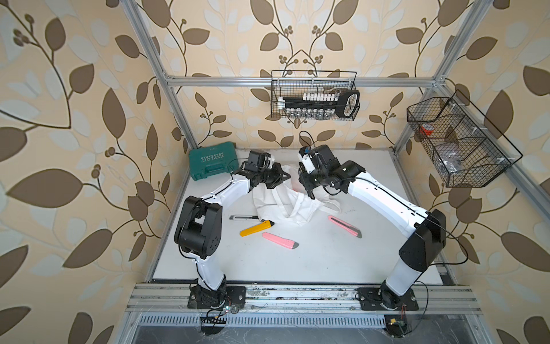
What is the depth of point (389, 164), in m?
1.20
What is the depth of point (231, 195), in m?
0.58
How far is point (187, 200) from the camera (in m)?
0.51
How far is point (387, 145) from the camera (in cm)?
125.0
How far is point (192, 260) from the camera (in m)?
0.55
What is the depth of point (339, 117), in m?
0.91
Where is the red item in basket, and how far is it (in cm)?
(425, 128), 88.8 cm
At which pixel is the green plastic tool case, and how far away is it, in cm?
(217, 158), 111.9 cm
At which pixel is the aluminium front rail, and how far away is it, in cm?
(429, 300), 72.0 cm
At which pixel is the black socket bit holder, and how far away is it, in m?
(309, 106), 0.873 m
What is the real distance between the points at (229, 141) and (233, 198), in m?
0.70
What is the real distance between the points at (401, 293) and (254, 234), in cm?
55.9
